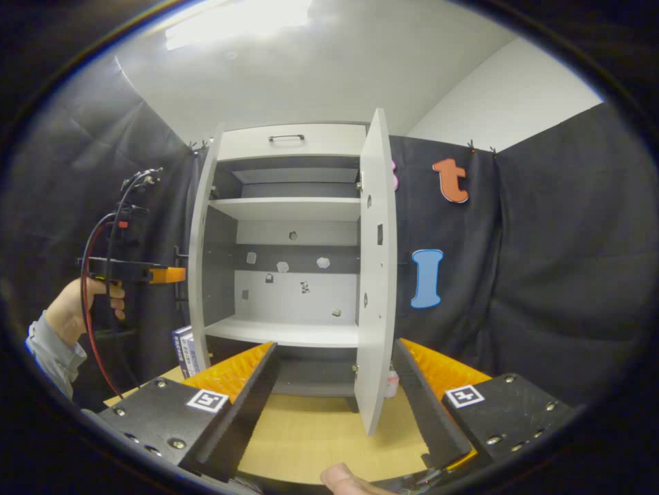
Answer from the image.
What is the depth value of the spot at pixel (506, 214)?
Looks like 84.2 centimeters.
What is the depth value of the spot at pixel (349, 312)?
Looks like 83.9 centimeters.
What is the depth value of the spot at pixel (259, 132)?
Looks like 60.5 centimeters.
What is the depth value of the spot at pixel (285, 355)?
Looks like 83.1 centimeters.
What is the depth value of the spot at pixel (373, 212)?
Looks like 41.5 centimeters.
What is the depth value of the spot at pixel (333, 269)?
Looks like 85.9 centimeters.
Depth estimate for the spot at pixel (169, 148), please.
About 77.6 centimeters.
